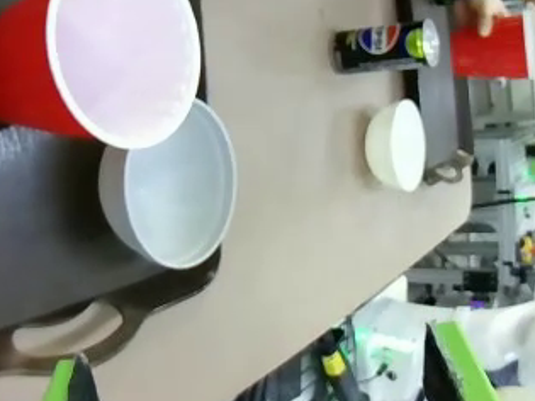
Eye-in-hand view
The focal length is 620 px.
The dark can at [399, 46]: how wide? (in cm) 4.8
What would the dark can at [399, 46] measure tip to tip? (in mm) 122
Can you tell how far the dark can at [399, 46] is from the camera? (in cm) 65.7
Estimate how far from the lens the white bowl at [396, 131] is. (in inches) 29.8
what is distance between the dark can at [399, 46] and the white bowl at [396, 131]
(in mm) 140
